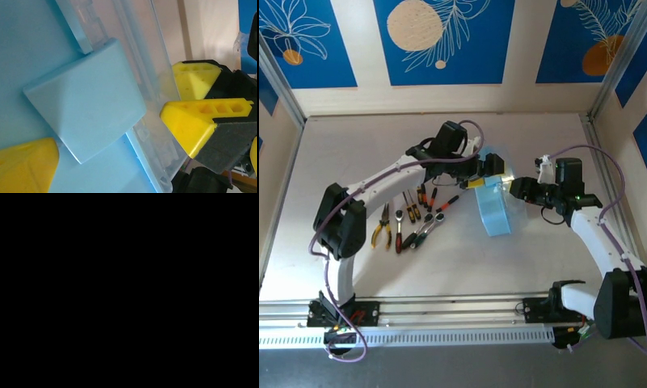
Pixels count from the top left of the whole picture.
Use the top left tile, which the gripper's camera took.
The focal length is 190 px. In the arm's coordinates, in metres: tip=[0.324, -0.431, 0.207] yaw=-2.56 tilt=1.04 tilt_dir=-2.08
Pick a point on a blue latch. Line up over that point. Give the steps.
Blue latch: pixel (87, 100)
Spot straight below the gripper: (116, 137)
Gap right in the picture ≈ -0.017 m
Gap up in the picture ≈ 0.023 m
Picture right, in the arm's axes = (cos(yaw), sin(yaw)) = (cos(-2.56), sin(-2.56)) = (-0.836, -0.549)
Picture up, in the arm's axes = (-sin(yaw), cos(yaw)) = (0.549, -0.836)
Move = gap right * picture right + gap up * picture up = -0.017 * (-0.836, -0.549) + 0.023 * (0.549, -0.836) = (0.027, -0.010) m
Target = tip + move = (0.324, -0.431) + (0.027, -0.010) = (0.351, -0.441) m
Distance to move = sqrt(0.027^2 + (-0.010)^2) = 0.029 m
Lined up before moving (within 0.02 m)? 0.029 >= 0.02, so no
